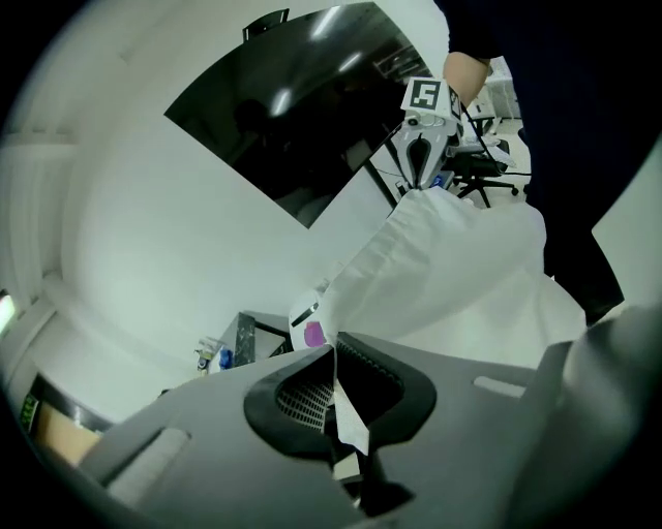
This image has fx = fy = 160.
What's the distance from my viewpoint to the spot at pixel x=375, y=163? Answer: Approximately 1.038 m.
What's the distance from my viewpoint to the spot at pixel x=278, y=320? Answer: Approximately 1.308 m.
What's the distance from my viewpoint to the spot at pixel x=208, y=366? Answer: Approximately 1.068 m.
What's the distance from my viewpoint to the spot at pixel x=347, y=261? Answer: Approximately 1.319 m.
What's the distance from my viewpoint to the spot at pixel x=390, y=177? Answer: Approximately 1.127 m.
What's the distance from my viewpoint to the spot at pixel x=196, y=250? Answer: Approximately 0.821 m.
